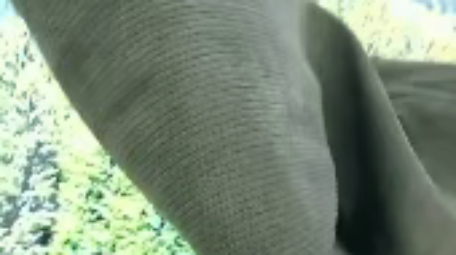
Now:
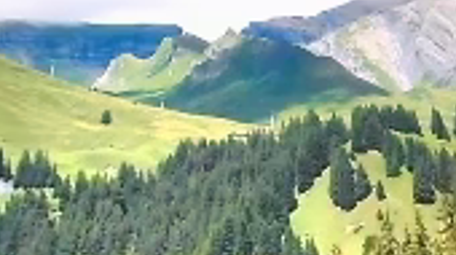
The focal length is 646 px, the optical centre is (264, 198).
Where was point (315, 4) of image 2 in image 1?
out of view
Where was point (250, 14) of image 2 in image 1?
out of view
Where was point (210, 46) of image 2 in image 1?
out of view
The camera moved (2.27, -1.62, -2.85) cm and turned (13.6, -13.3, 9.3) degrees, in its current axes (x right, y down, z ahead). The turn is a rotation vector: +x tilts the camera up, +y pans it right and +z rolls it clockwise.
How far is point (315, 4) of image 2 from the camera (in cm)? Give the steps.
Match in image 1: out of view, so can't triangulate
Depth: about 56.5 cm
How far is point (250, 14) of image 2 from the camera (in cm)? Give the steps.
Match in image 1: out of view, so can't triangulate
Depth: about 56.0 cm
